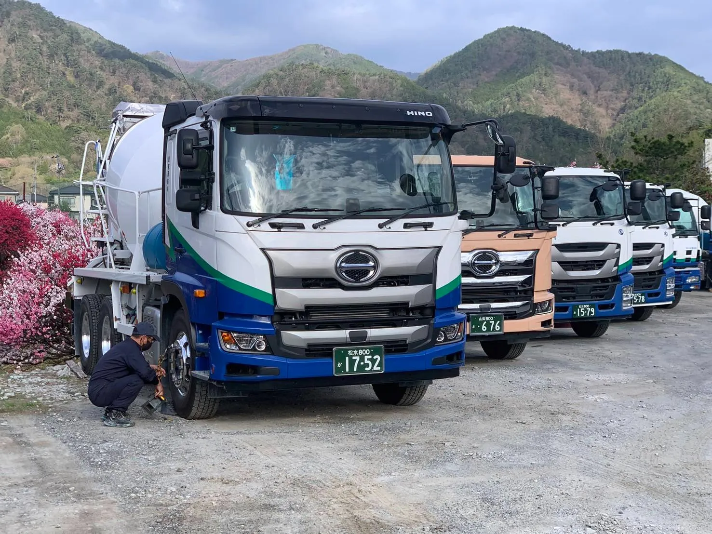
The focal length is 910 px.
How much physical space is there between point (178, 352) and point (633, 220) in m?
10.6

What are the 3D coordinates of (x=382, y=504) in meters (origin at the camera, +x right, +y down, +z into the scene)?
(0.16, 1.49, 5.70)

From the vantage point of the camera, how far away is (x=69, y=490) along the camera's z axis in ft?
19.6

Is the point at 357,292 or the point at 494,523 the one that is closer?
the point at 494,523

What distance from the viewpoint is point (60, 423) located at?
8305mm

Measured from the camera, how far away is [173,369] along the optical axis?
28.2ft

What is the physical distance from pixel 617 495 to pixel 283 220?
3.34 m

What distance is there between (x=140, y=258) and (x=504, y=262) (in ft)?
14.6

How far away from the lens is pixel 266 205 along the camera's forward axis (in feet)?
24.7

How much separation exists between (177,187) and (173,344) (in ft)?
4.85

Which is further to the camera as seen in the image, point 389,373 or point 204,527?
point 389,373

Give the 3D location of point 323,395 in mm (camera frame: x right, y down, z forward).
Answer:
(-345, 1375, 9719)

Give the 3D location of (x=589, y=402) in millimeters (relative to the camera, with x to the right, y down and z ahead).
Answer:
(2370, 1370, 9234)

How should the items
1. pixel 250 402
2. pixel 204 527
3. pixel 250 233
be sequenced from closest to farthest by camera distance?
pixel 204 527, pixel 250 233, pixel 250 402

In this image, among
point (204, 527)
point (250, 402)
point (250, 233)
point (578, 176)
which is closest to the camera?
point (204, 527)

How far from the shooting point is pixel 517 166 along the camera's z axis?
1284 cm

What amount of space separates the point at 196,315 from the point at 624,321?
37.1 ft

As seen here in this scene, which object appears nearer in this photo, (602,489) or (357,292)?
(602,489)

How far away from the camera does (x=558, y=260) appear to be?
1348cm

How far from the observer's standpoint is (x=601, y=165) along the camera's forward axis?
3719 centimetres

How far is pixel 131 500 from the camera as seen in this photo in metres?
5.75

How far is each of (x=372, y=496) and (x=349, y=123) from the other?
339 cm

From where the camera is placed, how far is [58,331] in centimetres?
1355
